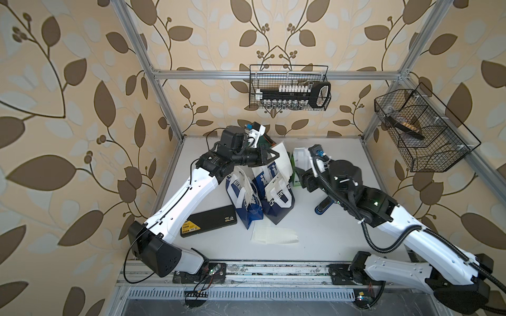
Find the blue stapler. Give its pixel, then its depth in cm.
(320, 209), 90.9 cm
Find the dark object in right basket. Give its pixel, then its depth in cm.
(403, 128), 75.3 cm
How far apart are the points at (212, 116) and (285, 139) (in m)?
0.472
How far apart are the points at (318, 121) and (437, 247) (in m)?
0.866
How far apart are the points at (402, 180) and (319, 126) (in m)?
0.522
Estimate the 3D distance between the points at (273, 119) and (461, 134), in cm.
80.1
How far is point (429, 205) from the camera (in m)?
0.795
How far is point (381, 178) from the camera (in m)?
1.094
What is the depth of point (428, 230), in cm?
41.7
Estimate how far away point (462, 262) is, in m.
0.395
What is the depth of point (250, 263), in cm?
78.7
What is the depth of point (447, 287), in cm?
42.0
